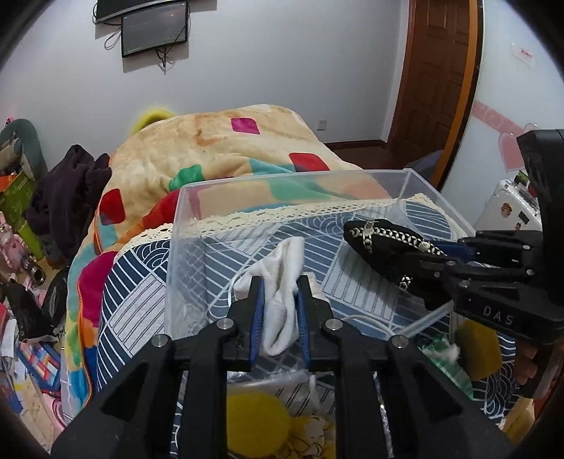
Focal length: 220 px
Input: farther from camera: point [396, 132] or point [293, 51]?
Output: Point [396, 132].
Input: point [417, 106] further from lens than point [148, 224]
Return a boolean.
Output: True
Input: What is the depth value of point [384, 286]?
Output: About 189 millimeters.
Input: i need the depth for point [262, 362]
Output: About 137 millimeters.
